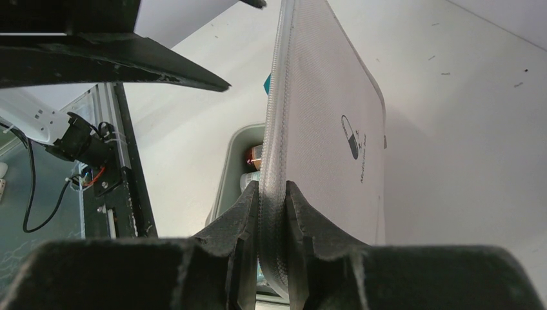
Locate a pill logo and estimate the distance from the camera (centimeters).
<352, 139>, 24 cm
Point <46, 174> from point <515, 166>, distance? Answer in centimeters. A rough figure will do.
Roughly 97 cm in a straight line.
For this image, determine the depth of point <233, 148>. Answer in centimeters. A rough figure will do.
Looks like 44 cm.
